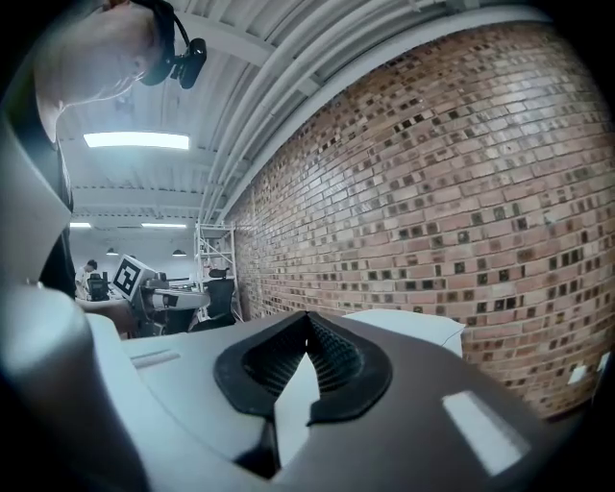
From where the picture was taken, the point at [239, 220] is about 222.9 cm away.
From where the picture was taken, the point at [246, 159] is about 208.3 cm away.
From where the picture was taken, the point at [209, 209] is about 291.0 cm away.
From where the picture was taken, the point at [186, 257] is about 327.7 cm away.
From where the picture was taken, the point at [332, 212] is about 91.0 cm away.
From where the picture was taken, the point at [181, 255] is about 320.0 cm away.
